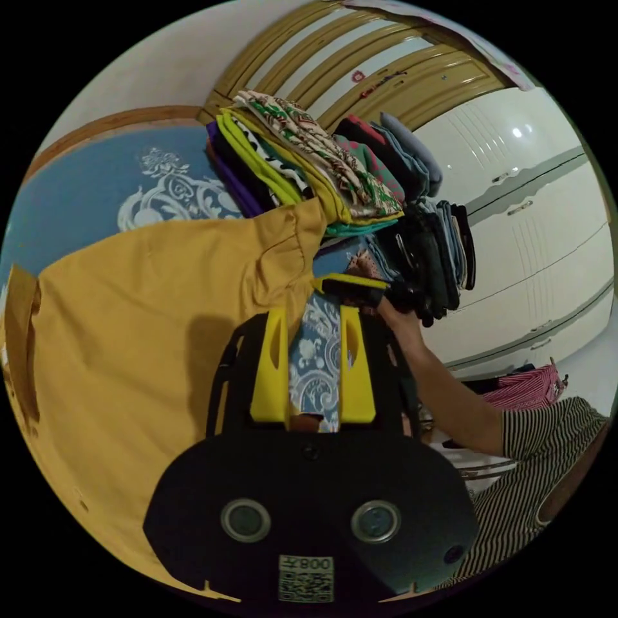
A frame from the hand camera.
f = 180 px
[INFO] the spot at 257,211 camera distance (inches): 12
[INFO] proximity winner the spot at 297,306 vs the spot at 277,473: spot at 277,473
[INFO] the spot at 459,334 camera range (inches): 50
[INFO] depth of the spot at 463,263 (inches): 25
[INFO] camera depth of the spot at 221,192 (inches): 12
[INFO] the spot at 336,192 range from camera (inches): 9
